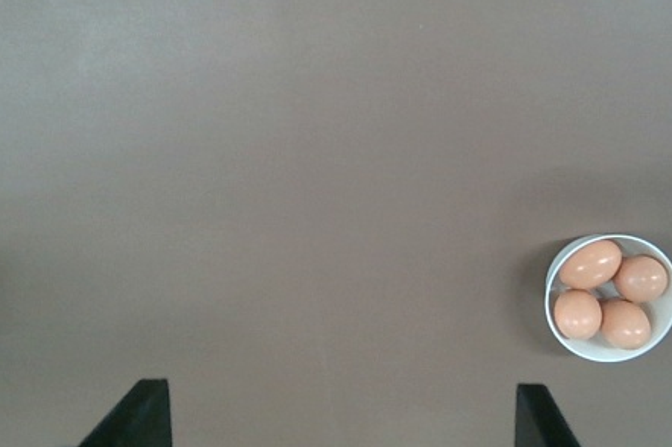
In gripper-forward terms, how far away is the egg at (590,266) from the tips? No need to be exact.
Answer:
14 in
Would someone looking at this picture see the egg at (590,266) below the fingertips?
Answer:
No
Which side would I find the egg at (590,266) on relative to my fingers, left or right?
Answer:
Right
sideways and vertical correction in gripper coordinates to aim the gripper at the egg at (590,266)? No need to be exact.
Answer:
8 in to the right, then 2 in down
